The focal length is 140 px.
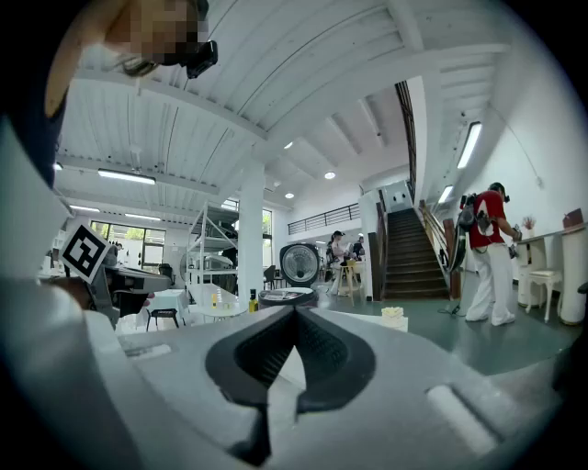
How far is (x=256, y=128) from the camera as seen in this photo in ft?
5.127

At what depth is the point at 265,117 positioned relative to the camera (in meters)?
1.472

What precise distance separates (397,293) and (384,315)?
2216mm

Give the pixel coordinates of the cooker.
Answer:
(292,285)

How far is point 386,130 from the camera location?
14.702ft

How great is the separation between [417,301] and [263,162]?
11.246ft

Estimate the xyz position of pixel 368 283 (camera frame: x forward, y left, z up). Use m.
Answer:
(2.393, -1.404, -0.904)

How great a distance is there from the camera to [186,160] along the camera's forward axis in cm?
193.2

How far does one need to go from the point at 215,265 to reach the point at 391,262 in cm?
371.8

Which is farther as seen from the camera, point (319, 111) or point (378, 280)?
point (378, 280)

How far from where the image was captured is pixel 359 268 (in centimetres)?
268.6

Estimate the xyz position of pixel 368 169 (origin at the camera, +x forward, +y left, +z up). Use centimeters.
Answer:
(609.6, -369.3, 336.7)

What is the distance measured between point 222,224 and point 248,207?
41.5 centimetres

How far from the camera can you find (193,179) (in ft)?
8.208

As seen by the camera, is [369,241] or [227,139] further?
[369,241]

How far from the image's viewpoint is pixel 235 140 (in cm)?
178.7

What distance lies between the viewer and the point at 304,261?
872mm

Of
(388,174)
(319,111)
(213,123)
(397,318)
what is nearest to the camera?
(397,318)
